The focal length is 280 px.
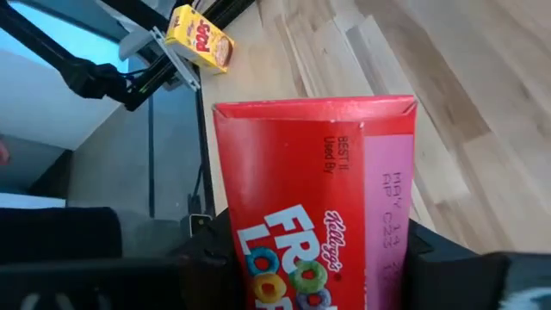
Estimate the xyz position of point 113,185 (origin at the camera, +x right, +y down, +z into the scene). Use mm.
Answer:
(-1558, 279, 2584)

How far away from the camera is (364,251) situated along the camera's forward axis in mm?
62

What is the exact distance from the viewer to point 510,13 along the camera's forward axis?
0.300 metres

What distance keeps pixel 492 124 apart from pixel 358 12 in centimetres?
25.0

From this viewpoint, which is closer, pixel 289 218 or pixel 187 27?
pixel 289 218

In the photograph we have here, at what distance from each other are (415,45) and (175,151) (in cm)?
199.3

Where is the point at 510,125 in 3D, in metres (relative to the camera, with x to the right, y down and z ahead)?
(0.229, -0.030, 0.276)

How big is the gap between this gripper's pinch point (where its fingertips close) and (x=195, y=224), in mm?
378

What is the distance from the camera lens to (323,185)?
6.0 cm

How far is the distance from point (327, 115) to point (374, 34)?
1.293ft

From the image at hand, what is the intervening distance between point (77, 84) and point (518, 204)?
0.847m

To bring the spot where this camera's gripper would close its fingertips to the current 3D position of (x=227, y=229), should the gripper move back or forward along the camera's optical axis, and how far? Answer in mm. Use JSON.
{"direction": "back", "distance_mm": 36}

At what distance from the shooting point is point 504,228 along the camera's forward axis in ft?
0.847

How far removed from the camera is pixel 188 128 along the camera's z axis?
206.4 cm

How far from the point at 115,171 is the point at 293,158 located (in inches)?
118.19

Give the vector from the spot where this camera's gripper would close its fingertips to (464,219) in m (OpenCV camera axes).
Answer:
(0.174, 0.045, 0.168)

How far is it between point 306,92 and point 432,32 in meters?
0.184

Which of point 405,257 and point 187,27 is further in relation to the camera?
point 187,27

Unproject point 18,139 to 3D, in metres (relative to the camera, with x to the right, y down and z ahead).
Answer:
(-2.901, -0.173, 3.060)

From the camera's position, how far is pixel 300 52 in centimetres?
47.1

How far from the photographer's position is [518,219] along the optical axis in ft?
0.833

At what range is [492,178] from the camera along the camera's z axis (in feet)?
0.894

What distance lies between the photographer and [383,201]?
61mm

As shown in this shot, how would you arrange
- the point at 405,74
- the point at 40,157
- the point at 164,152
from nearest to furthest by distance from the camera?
the point at 405,74, the point at 164,152, the point at 40,157

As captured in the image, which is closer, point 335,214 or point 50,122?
point 335,214

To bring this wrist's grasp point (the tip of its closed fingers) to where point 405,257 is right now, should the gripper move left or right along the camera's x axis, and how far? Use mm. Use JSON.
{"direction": "right", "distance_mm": 18}

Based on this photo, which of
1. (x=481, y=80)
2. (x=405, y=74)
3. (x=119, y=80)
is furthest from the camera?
(x=119, y=80)
